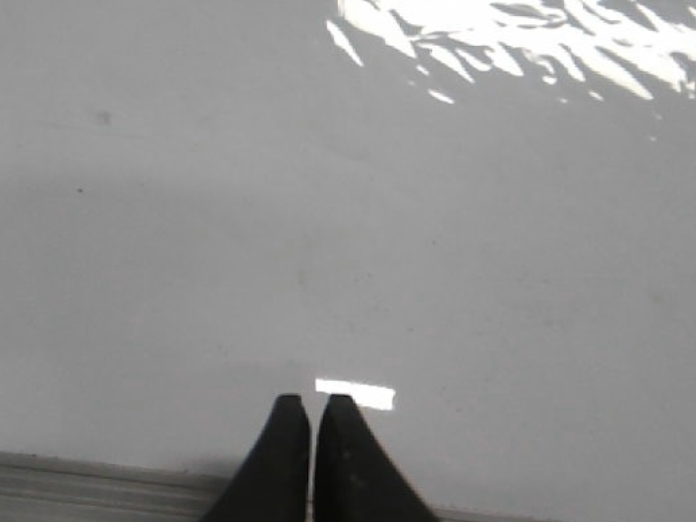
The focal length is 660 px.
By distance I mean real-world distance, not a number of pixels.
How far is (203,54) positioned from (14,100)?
4.4 centimetres

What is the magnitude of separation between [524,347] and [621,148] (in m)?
0.06

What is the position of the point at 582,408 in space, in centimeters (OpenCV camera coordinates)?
(5.6, 3.5, 16.2)

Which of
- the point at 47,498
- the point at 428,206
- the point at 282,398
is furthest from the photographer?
the point at 428,206

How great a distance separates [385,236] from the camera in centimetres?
16.0

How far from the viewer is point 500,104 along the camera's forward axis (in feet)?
0.54

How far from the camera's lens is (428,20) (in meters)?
0.16

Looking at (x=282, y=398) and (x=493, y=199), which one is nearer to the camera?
(x=282, y=398)

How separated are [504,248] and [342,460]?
88 mm

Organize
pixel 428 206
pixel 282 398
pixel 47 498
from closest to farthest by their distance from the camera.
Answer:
1. pixel 282 398
2. pixel 47 498
3. pixel 428 206

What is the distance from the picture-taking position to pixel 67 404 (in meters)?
0.15

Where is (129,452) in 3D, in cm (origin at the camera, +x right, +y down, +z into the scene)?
(-4.9, 4.3, 14.8)

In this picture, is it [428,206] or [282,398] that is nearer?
[282,398]

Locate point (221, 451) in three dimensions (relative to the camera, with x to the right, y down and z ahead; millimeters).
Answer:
(-29, 43, 150)

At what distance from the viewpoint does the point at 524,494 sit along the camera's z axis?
0.16 metres

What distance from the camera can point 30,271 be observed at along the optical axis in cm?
14.8

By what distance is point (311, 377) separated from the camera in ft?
0.51

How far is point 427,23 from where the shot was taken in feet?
0.54

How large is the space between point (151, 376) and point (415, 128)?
0.09 meters

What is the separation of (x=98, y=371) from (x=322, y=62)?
8.9 centimetres

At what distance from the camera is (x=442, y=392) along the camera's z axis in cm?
15.8

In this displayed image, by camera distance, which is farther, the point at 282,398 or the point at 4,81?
the point at 4,81
